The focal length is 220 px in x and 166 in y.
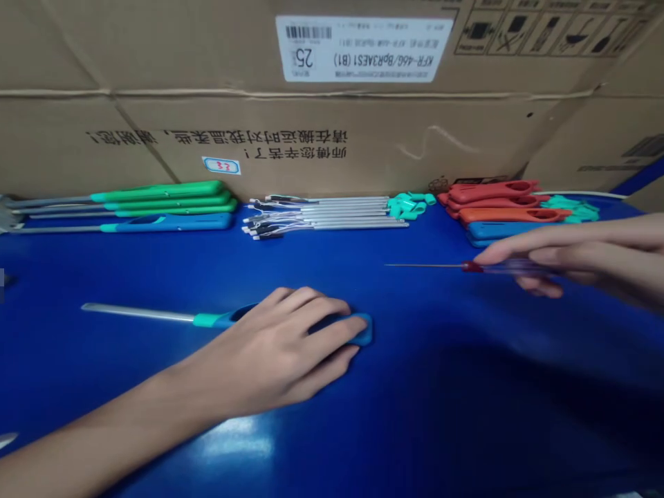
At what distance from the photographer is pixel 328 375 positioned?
16.2cm

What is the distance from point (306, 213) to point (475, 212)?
230 millimetres

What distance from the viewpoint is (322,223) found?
30.8 cm

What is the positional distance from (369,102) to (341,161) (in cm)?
8.8

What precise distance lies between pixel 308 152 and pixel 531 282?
28.7 centimetres

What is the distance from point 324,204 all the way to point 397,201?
114 mm

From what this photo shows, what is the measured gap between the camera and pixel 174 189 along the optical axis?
0.971ft

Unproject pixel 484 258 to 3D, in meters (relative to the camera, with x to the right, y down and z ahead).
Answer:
(0.102, 0.009, 0.146)

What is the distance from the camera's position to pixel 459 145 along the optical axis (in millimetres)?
288

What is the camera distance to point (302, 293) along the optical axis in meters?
0.178

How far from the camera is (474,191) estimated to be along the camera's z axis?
306mm

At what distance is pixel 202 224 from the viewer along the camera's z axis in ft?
0.977

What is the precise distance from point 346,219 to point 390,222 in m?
0.063

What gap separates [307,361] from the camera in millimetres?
133

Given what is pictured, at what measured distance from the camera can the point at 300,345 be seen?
13.7 cm

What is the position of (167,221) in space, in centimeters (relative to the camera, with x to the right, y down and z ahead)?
(-21.8, -4.8, 30.0)

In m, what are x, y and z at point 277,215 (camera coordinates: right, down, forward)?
(-0.079, -0.065, 0.324)

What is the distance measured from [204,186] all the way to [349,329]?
291 millimetres
